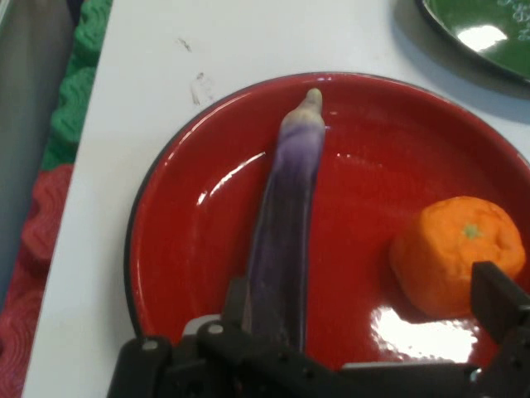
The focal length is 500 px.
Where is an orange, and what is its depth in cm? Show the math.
Pixel: (458, 253)
Endpoints: (405, 296), (505, 211)
Size in the image = √((505 − 405)² + (296 − 211)²) = 131 px
Actual size ≈ 7.1 cm
Distance from the camera = focal length × actual size ÷ size in the image = 500 × 7.1 ÷ 131 = 27.1 cm
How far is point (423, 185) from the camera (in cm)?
33.3
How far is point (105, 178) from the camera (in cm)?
32.9
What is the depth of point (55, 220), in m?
0.544
